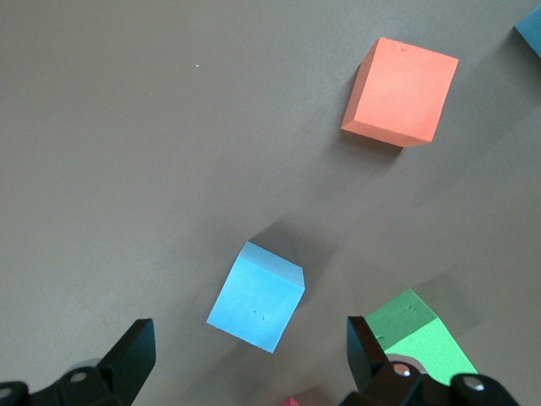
How much approach distance remains between the fingertips and the orange block located at x=402, y=82?
[A] 5.4 in
[B] 3.4 in
[C] 2.2 in
[D] 8.4 in
Answer: B
For a straight-on approach to the orange block located at x=402, y=82, what lateral and vertical repositioning does the gripper need first?
[A] left by 4.2 in; up by 5.5 in
[B] right by 4.2 in; down by 5.5 in
[C] right by 4.2 in; up by 5.5 in
[D] left by 4.2 in; down by 5.5 in
Answer: C
fingertips—the blue block located at x=262, y=292 distance?
[A] 2.1 in
[B] 6.6 in
[C] 3.7 in
[D] 11.8 in
Answer: C
